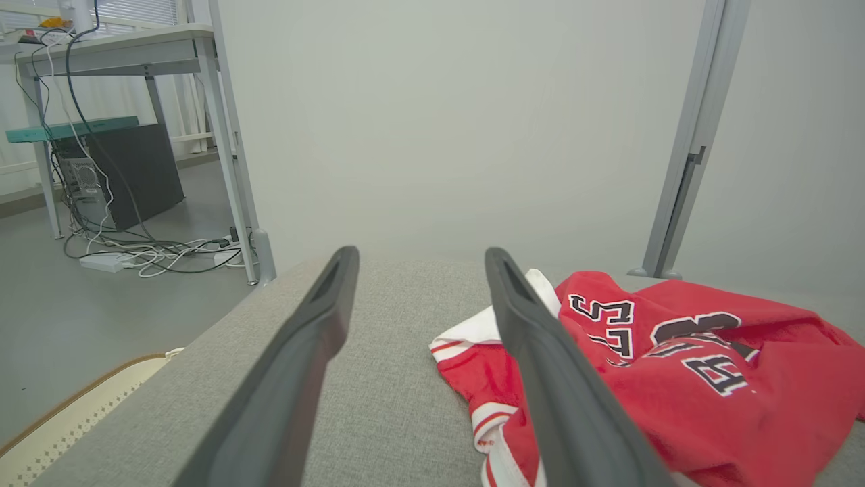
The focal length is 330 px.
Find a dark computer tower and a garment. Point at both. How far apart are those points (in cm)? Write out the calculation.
Dark computer tower: pixel (133, 147), depth ≈ 149.4 cm
Garment: pixel (731, 370), depth ≈ 19.2 cm
Offset in the image plane ≈ 166.3 cm
Depth offset = 149.4 − 19.2 = 130.2 cm
Total distance = √(offset in the image plane² + depth offset²) = √(166.3² + 130.2²) = 211.2 cm
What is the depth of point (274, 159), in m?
0.825
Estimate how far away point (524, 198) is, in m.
0.709
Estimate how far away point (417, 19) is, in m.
0.626
